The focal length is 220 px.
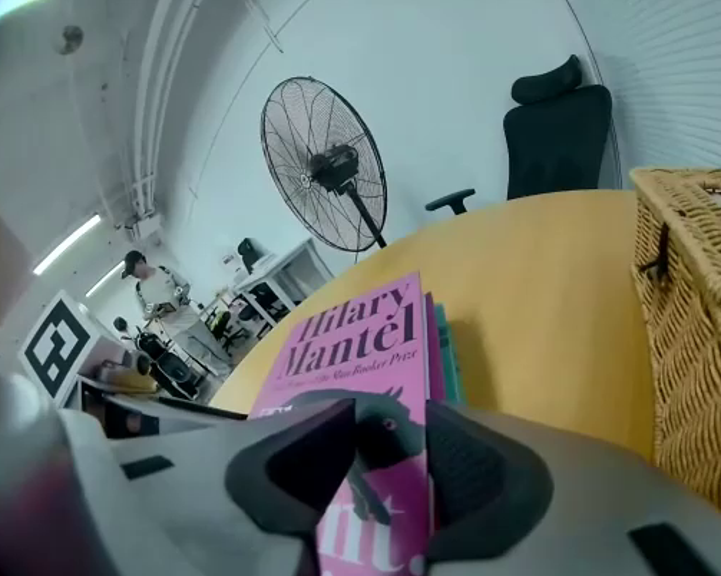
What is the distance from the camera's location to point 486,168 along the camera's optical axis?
0.91 metres

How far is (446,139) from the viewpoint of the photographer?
0.93 meters

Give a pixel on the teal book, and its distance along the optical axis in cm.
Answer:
[446, 347], 16.1 cm

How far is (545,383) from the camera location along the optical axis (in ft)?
0.38

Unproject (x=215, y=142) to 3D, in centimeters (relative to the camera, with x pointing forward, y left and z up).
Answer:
(177.1, 147.4, 141.6)

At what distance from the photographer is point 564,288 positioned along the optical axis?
160mm

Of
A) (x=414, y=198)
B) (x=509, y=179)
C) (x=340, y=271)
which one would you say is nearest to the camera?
(x=509, y=179)

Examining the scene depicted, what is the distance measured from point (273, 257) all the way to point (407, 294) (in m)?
2.19

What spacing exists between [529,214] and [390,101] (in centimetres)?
108.0

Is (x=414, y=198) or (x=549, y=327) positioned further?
(x=414, y=198)

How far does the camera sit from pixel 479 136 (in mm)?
835

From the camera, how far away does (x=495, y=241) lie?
29.6cm

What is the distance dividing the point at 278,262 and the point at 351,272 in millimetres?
1396

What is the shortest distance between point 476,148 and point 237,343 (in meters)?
3.75

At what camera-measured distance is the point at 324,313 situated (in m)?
0.19

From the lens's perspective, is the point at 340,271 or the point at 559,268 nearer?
the point at 559,268

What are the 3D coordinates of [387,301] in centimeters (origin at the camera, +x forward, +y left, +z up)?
(15.0, -1.9, -1.0)

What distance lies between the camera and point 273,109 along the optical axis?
2.452 feet
